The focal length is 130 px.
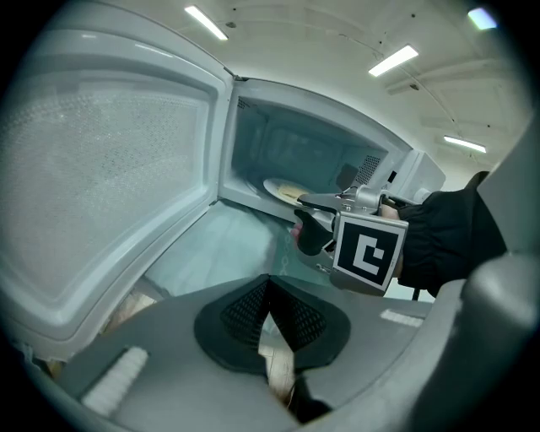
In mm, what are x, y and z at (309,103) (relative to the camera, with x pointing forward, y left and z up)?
(151, -60, 165)

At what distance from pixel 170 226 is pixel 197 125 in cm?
13.9

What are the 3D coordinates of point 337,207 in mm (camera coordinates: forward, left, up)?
(166, -95, 9)

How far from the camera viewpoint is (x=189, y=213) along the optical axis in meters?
0.17

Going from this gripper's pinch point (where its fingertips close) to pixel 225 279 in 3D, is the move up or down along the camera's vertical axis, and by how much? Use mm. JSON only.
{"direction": "down", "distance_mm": 31}

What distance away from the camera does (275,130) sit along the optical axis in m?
0.38

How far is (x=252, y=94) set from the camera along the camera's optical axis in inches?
6.22

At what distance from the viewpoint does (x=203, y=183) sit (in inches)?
7.73

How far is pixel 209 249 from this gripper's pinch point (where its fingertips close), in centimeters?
11.4

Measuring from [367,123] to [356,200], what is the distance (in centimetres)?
13.3

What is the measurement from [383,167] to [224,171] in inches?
11.39

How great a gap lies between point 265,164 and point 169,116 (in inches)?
14.94

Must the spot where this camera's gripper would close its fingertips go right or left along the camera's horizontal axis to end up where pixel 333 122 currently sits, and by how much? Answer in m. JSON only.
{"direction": "right", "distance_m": 0.092}

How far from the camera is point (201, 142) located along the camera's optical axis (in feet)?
0.51

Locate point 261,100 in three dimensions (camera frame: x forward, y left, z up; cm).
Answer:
(16.4, 1.2, 18.0)

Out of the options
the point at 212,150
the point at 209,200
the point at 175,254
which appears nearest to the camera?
the point at 175,254

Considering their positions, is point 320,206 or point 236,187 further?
point 236,187

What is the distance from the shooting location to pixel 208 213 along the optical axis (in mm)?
227

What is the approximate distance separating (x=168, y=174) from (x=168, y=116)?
0.215 ft

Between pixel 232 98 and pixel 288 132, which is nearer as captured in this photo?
pixel 232 98

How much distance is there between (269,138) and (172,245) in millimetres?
415

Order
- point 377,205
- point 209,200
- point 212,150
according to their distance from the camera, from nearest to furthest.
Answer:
point 377,205
point 212,150
point 209,200

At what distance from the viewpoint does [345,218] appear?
0.331ft

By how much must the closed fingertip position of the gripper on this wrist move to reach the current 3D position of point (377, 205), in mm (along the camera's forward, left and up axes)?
(9, -115, 62)

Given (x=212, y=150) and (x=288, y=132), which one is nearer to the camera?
(x=212, y=150)

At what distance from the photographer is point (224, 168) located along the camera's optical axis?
225 millimetres

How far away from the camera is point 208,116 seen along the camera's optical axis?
142mm
